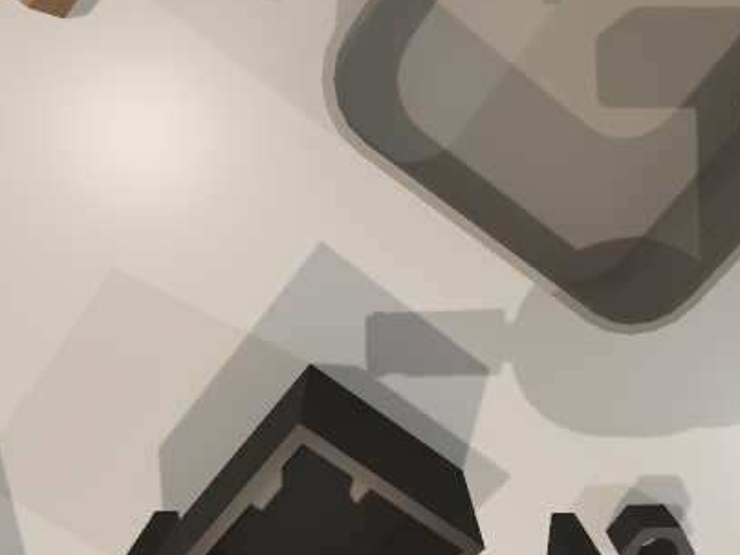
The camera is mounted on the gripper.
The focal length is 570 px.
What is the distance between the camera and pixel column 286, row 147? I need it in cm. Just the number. 23.3
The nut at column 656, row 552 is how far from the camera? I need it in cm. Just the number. 28.7
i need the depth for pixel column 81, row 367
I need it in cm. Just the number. 25.9
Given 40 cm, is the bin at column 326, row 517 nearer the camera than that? yes
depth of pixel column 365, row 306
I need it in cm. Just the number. 25.3
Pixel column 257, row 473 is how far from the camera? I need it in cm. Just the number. 21.6
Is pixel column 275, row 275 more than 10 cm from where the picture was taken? yes
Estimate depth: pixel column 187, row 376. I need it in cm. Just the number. 26.1
